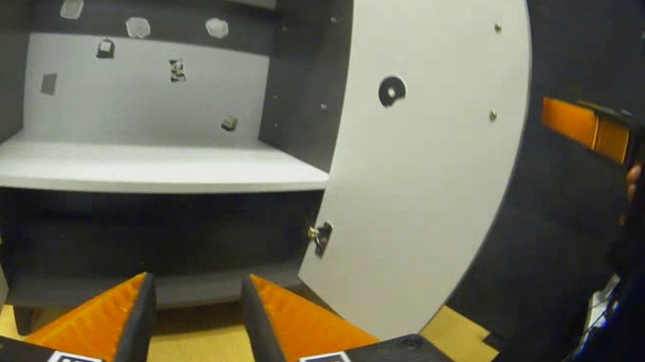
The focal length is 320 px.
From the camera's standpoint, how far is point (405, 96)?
1.099 ft

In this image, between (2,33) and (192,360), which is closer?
(2,33)

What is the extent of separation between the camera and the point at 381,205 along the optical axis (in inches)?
14.10

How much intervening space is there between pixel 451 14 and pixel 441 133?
14.2 centimetres

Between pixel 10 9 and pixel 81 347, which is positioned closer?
pixel 81 347

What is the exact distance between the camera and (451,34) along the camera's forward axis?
0.925 feet

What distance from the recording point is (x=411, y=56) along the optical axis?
0.327 meters

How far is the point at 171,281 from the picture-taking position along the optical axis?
372 mm

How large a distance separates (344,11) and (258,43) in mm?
244

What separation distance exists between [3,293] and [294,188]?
1.277ft

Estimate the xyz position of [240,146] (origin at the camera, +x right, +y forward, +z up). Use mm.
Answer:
(-144, 543, 70)

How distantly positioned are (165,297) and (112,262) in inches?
4.08

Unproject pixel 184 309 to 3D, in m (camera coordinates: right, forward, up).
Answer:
(-0.212, 0.466, -0.258)

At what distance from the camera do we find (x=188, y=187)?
302mm

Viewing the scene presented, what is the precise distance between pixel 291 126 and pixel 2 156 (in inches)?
18.20

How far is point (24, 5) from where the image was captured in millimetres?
234

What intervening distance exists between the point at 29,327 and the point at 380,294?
489 mm

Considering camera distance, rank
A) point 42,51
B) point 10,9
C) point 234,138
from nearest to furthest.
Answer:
point 10,9 → point 42,51 → point 234,138

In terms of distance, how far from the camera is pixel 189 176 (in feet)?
1.051

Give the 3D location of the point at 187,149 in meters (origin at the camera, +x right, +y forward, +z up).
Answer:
(-0.208, 0.454, 0.055)

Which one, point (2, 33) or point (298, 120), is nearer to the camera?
point (2, 33)

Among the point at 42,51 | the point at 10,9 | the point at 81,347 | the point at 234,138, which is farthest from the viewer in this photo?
the point at 234,138

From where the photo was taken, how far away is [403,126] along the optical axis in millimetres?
338
